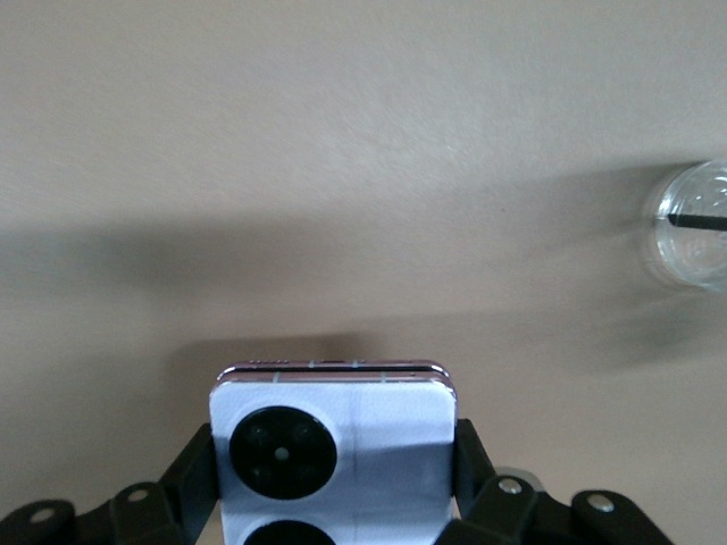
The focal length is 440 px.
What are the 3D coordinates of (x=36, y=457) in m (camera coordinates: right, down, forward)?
(-0.140, 0.078, 0.186)

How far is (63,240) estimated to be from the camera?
17.3 centimetres

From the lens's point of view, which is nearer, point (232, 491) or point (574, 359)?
point (232, 491)

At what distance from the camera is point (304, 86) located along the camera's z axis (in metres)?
0.176

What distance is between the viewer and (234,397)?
4.93 inches

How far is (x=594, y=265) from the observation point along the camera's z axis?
8.17 inches

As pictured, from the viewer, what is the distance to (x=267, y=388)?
125mm

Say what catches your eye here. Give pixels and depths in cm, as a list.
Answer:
- lavender phone (332, 454): 12.6 cm

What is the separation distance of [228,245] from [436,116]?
0.103 m

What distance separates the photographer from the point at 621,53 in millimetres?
191

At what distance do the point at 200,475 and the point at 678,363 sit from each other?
0.759 ft

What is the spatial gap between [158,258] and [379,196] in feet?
0.312

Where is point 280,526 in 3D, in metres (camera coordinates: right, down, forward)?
(-0.026, 0.076, 0.131)

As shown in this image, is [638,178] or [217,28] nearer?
[217,28]

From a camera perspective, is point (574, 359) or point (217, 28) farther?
point (574, 359)

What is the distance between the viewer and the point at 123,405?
187mm

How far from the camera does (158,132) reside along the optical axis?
0.171 m

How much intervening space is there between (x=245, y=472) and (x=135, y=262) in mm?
100
